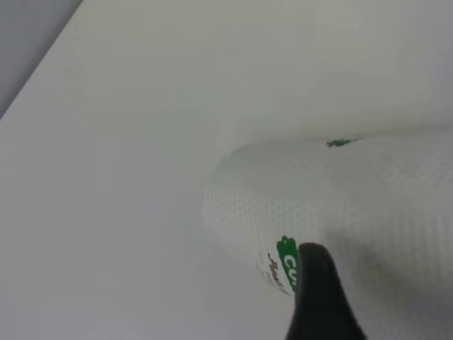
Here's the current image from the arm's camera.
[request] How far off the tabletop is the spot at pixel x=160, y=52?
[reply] The spot at pixel x=160, y=52 is 0 mm above the tabletop.
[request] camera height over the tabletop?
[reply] The camera is 223 mm above the tabletop.
